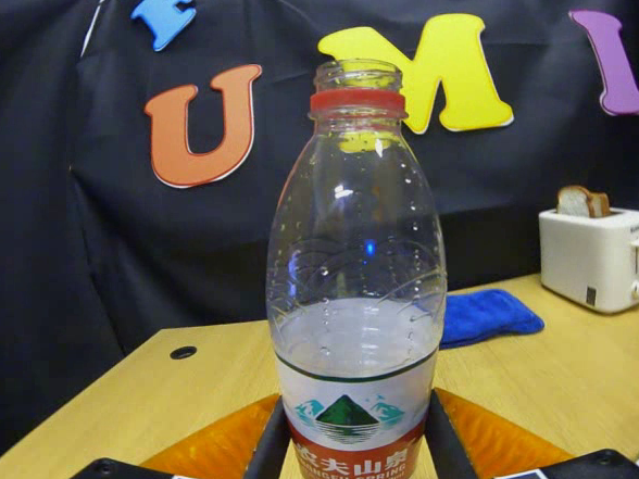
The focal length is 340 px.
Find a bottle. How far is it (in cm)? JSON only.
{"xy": [354, 260], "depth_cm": 8.6}
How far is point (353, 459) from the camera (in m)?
0.097
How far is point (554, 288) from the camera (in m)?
0.509
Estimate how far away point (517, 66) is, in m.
0.528
